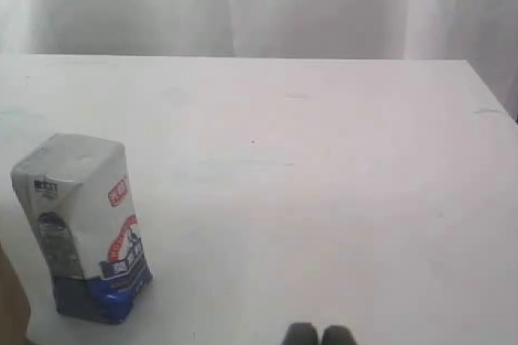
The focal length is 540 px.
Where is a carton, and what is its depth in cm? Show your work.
Location: (84, 227)
Endpoints: (61, 134), (101, 322)
Apparent span = √((101 - 61)² + (322 - 134)²) = 192 px
Physical span ≈ 11.6 cm
Depth = focal length × physical span / apparent span = 540 × 11.6 / 192 = 32.6 cm
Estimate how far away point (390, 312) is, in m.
0.355
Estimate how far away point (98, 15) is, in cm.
74.5
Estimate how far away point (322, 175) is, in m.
0.491
